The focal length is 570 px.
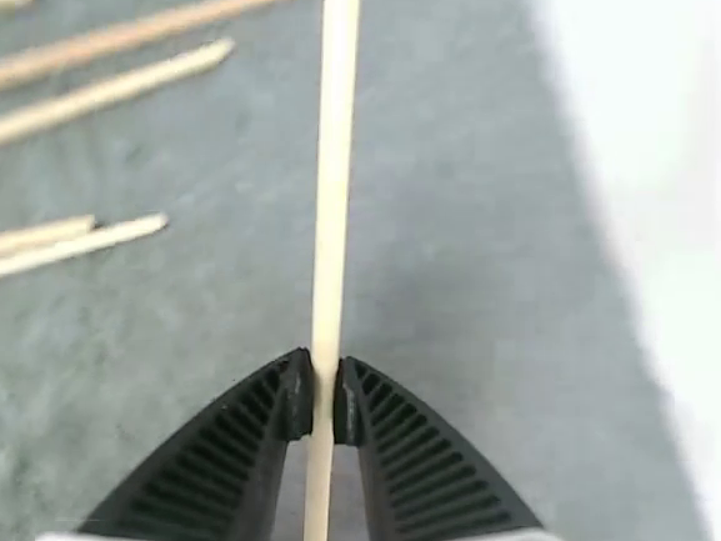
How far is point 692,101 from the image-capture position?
0.282 m

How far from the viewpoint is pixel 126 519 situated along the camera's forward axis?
80 millimetres

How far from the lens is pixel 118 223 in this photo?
0.713ft

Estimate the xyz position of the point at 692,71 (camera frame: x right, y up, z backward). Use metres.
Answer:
(0.158, 0.095, -0.275)

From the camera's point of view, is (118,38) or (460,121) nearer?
(118,38)

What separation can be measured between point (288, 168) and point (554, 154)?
166mm

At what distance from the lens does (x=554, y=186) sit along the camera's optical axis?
1.092 feet

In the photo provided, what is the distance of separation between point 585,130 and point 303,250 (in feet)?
0.617

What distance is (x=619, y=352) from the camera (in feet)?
1.216

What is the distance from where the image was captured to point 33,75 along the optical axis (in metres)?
0.200

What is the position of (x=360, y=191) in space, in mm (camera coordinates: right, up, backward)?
(0, 37, -270)

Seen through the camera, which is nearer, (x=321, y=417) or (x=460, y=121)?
(x=321, y=417)

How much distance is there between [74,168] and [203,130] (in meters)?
0.051

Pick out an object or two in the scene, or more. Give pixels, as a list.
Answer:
- held chopstick (333, 169)

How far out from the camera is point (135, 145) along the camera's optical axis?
219 mm

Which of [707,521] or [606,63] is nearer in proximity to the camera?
[606,63]

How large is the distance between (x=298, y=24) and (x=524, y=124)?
0.458 ft

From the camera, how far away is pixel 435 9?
0.286 meters
